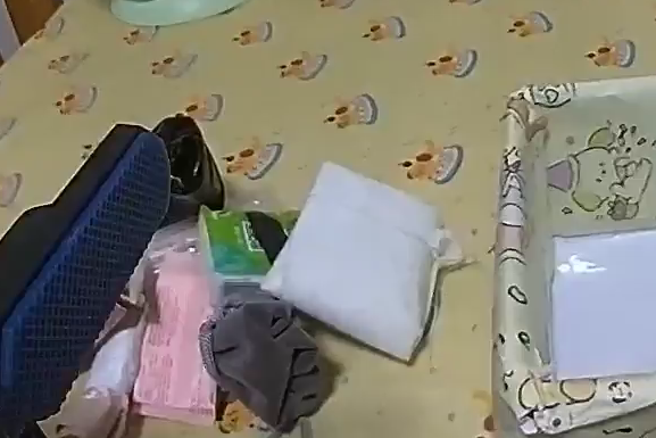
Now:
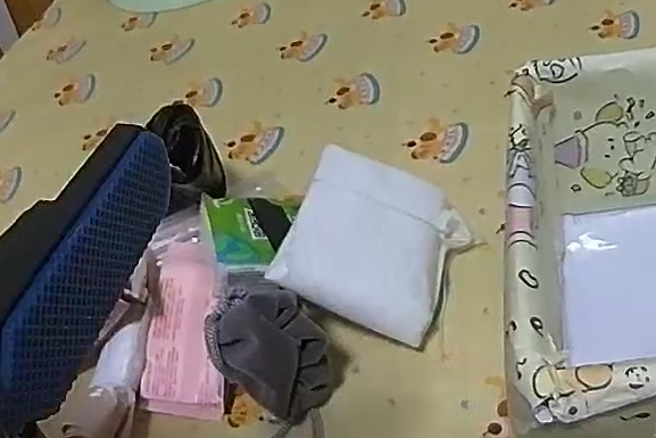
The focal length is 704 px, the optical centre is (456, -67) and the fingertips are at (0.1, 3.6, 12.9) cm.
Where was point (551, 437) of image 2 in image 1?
out of view
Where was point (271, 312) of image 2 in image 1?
[265, 321]
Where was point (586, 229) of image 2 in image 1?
[575, 251]
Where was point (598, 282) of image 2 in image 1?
[586, 301]
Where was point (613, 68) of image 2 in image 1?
[607, 95]
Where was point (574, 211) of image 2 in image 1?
[565, 233]
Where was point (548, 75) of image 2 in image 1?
[543, 100]
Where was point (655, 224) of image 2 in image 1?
[643, 247]
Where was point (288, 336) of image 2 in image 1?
[281, 345]
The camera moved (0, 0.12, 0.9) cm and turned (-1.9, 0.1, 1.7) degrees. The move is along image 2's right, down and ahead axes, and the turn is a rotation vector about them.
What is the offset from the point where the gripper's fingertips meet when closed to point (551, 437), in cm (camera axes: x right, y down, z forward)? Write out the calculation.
In image 1: out of view, so can't triangulate
Depth ≈ 16.1 cm
Right of the camera ≈ 2.7 cm
Down from the camera ≈ 14.3 cm
From the fingertips = (right, down, depth) - fingertips = (2.7, 14.3, 16.1) - (0.1, 3.6, 12.9) = (2.6, 10.7, 3.2) cm
Would closing now pinch that exact spot? no
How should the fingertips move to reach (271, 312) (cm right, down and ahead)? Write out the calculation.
In image 1: (265, 321)
Lens distortion: too large to triangulate
Depth ≈ 23.9 cm
Right of the camera ≈ -7.2 cm
Down from the camera ≈ 14.8 cm
From the fingertips = (right, down, depth) - fingertips = (-7.2, 14.8, 23.9) - (0.1, 3.6, 12.9) = (-7.3, 11.2, 11.0) cm
Would closing now pinch that exact spot? no
